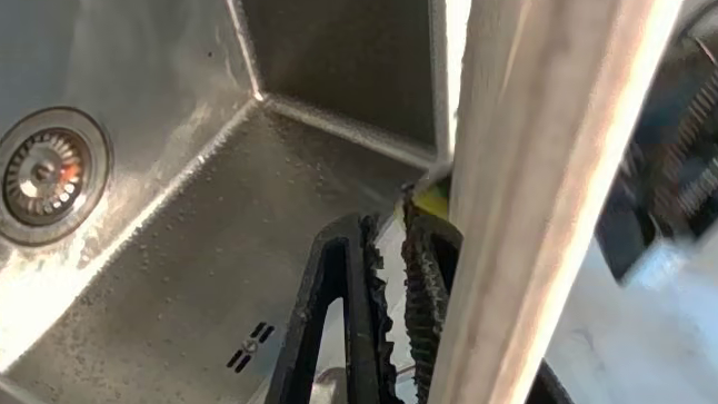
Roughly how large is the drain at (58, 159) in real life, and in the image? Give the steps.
Physical span ≈ 11.6 cm
Edge pixels: (1, 234), (91, 118)
Span in pixels = √((91 - 1)² + (234 - 118)²) = 147 px
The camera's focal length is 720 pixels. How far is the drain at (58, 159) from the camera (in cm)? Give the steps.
Depth = focal length × physical span / span in pixels = 720 × 11.6 / 147 = 56.8 cm
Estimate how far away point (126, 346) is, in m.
0.61
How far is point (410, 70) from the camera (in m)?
0.61
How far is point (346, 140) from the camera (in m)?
0.71
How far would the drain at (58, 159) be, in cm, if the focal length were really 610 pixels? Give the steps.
Depth = focal length × physical span / span in pixels = 610 × 11.6 / 147 = 48.1 cm
